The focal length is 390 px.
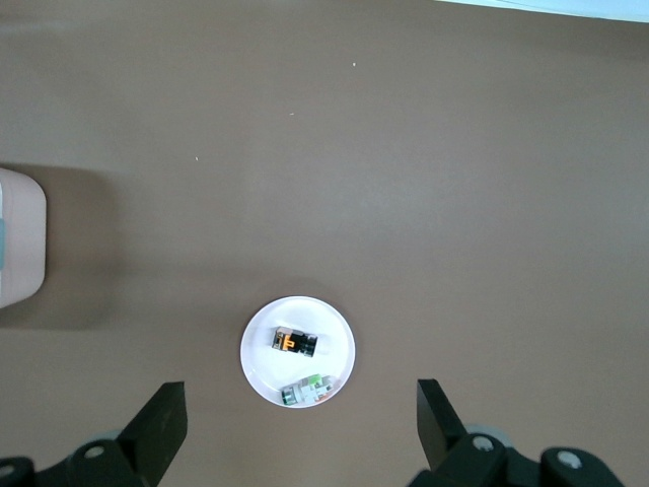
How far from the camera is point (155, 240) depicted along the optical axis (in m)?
0.627

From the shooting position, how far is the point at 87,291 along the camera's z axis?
62.5 centimetres

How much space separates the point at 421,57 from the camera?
0.635 metres

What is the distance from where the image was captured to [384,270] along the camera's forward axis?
652mm

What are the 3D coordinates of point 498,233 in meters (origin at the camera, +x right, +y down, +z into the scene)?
(0.289, -0.019, 0.659)

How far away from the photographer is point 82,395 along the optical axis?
0.634 meters

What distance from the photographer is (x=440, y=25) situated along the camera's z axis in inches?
24.95

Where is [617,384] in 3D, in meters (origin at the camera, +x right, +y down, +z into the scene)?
(0.513, 0.246, 0.687)

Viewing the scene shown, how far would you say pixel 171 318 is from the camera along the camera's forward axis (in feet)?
2.085

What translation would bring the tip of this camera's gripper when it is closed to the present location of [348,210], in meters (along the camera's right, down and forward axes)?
(0.046, -0.116, 0.479)

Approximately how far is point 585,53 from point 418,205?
38.0cm

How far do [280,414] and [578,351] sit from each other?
0.528 meters

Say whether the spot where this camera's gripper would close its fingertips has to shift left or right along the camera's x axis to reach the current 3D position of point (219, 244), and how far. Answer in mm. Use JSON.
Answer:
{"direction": "left", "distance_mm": 162}

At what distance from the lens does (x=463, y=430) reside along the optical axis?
11.5 centimetres

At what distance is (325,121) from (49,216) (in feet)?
1.515

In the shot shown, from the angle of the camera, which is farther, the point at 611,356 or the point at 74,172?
the point at 611,356

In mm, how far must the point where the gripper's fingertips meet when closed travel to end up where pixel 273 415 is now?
546

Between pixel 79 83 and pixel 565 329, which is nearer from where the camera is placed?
pixel 79 83

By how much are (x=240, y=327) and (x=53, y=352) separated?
0.996 ft

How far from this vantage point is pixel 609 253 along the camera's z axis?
67.3 centimetres

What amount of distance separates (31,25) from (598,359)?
1.077m

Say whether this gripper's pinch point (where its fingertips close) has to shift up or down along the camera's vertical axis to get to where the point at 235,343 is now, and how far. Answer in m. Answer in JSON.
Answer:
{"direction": "down", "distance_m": 0.102}

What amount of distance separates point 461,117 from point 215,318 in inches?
20.55

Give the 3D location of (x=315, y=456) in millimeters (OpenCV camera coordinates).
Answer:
(-19, 359, 663)

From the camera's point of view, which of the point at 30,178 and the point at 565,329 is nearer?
the point at 30,178
